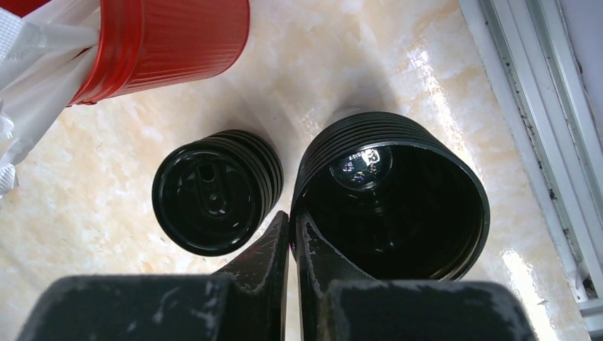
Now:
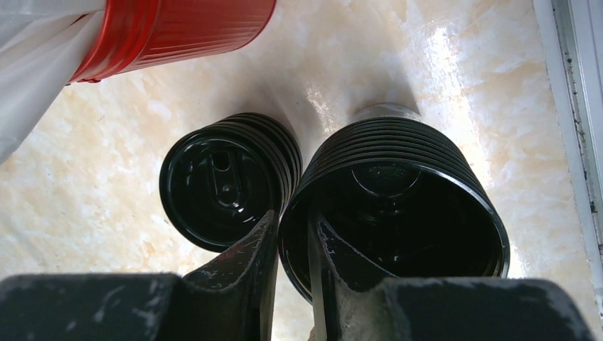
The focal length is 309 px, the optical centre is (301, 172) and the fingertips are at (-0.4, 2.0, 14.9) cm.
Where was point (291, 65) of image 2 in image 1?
[266, 84]
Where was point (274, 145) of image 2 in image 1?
[254, 156]
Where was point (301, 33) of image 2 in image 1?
[272, 56]
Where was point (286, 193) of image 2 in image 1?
[267, 198]
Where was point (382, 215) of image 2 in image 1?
[364, 207]
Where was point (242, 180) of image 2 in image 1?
[226, 189]
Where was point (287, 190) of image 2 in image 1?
[268, 196]
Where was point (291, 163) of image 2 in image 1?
[271, 171]
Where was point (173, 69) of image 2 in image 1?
[162, 96]
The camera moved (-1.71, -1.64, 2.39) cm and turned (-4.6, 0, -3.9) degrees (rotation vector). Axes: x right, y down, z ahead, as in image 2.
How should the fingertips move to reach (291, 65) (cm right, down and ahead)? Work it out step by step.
Match in image 1: (266, 84)
Lens distortion: small
Without the rotation = (266, 84) rotated by (4.6, 0, 3.9) degrees = (272, 54)
Parallax in x = 272 − 291 = -19 px
Pixels from centre = 272 − 301 = -29 px
Depth = (focal length × move right − pixels from centre × move ahead) / parallax = (309 × (-1.71) − (-29) × 2.39) / (-19) = (-528.39 − (-69.31)) / (-19) = -459.08 / (-19) = 24.2 cm
Right of the camera = (x − centre x) × depth / focal length = (291 − 301) × 24.2 / 309 = -0.8 cm
Down from the camera = (y − centre y) × depth / focal length = (65 − 172) × 24.2 / 309 = -8.4 cm
From the fingertips = (right, down, depth) − fingertips = (-0.8, -8.4, 24.2) − (-0.4, 2.0, 14.9) = (-0.4, -10.4, 9.3) cm
If I closed now, would that point be between the fingertips? no
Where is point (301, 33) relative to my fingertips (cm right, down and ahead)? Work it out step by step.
Match in image 1: (272, 56)
Lens distortion: small
Without the rotation = (272, 56) rotated by (4.6, 0, 3.9) degrees = (280, 25)
Parallax in x = 280 − 301 = -21 px
Pixels from centre = 280 − 301 = -21 px
Depth = (focal length × move right − pixels from centre × move ahead) / parallax = (309 × (-1.71) − (-21) × 2.39) / (-21) = (-528.39 − (-50.19)) / (-21) = -478.2 / (-21) = 22.8 cm
Right of the camera = (x − centre x) × depth / focal length = (301 − 301) × 22.8 / 309 = 0.0 cm
Down from the camera = (y − centre y) × depth / focal length = (33 − 172) × 22.8 / 309 = -10.3 cm
From the fingertips = (right, down, depth) − fingertips = (0.0, -10.3, 22.8) − (-0.4, 2.0, 14.9) = (0.4, -12.3, 7.9) cm
If I closed now, would that point be between the fingertips? no
